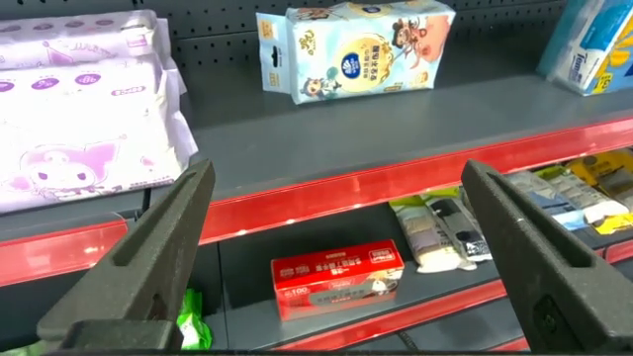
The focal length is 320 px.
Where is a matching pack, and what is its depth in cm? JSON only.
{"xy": [356, 49], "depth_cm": 39.8}
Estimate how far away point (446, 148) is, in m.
0.36
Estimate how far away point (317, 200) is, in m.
0.34
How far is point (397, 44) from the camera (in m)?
0.41
